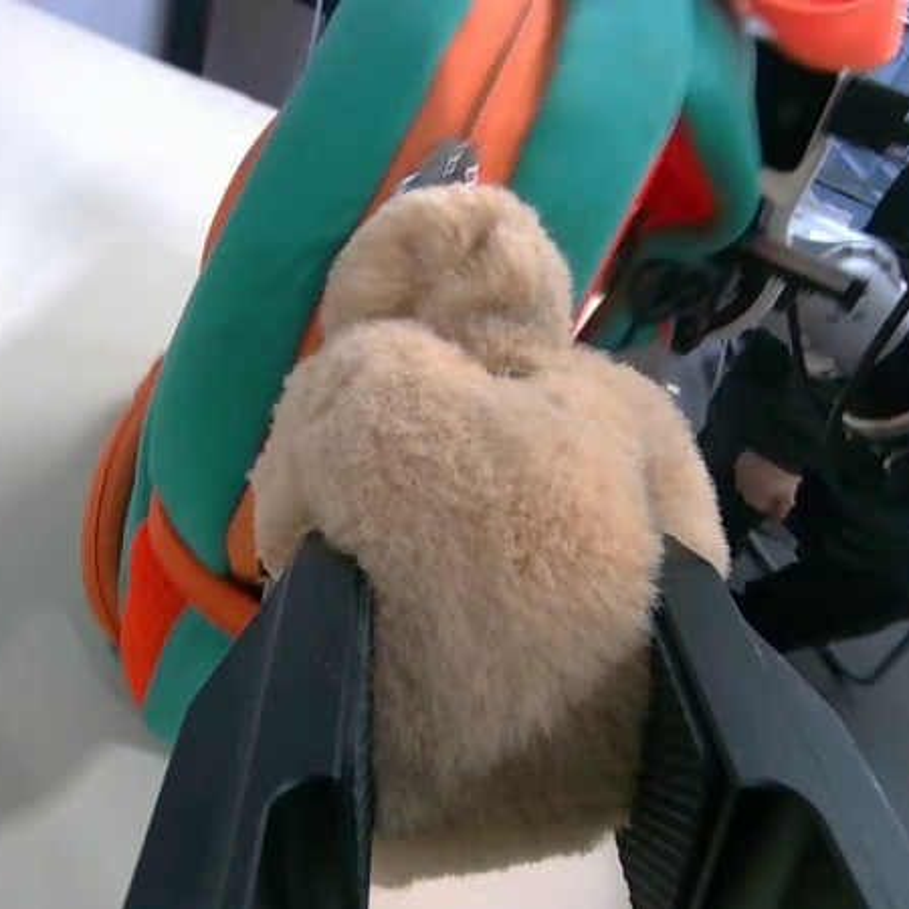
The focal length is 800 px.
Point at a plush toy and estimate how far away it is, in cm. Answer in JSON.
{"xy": [481, 503], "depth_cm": 6.9}
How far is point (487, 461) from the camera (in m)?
0.07
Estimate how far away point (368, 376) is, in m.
0.08
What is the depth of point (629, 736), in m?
0.07
